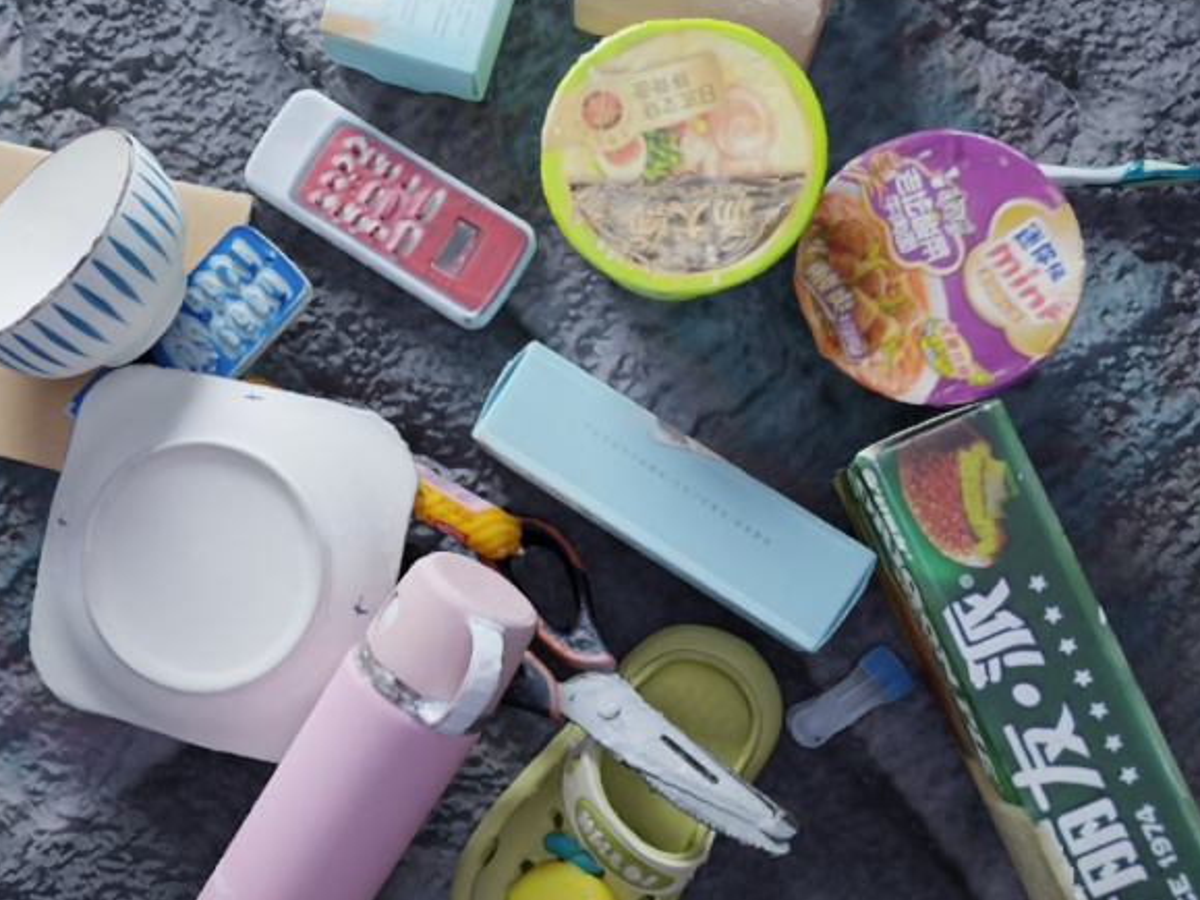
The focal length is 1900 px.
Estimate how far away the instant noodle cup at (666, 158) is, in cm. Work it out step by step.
Endpoints: (540, 158), (826, 158)
Physical size ≈ 12.1 cm
Apparent size = 826 − 540 = 286 px
Depth = focal length × physical size ÷ apparent size = 1900 × 12.1 ÷ 286 = 80.4 cm
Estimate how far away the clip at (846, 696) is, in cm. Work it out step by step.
Endpoints: (795, 742), (902, 662)
Physical size ≈ 5.9 cm
Apparent size = √((902 − 795)² + (742 − 662)²) = 134 px
Depth = focal length × physical size ÷ apparent size = 1900 × 5.9 ÷ 134 = 83.7 cm
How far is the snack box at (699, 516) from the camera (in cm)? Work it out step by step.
Endpoints: (493, 388), (850, 610)
Physical size ≈ 18.1 cm
Apparent size = √((850 − 493)² + (610 − 388)²) = 420 px
Depth = focal length × physical size ÷ apparent size = 1900 × 18.1 ÷ 420 = 81.9 cm
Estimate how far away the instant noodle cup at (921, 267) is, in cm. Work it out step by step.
Endpoints: (795, 267), (1087, 267)
Physical size ≈ 12.3 cm
Apparent size = 1087 − 795 = 292 px
Depth = focal length × physical size ÷ apparent size = 1900 × 12.3 ÷ 292 = 80.0 cm
